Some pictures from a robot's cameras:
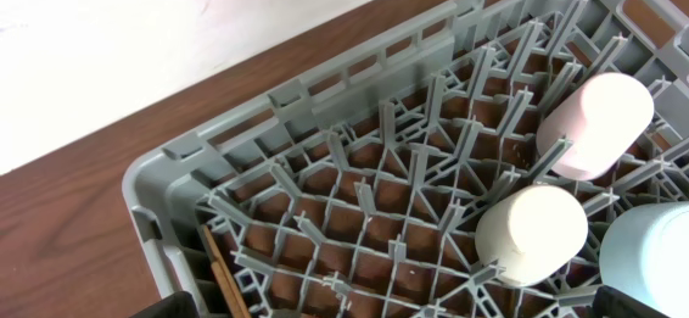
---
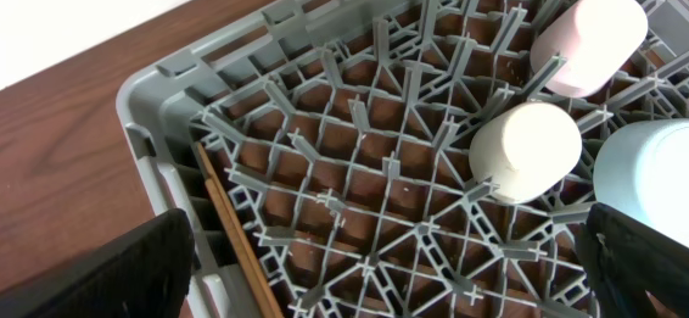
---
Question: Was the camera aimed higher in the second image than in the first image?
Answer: no

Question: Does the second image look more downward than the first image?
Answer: yes

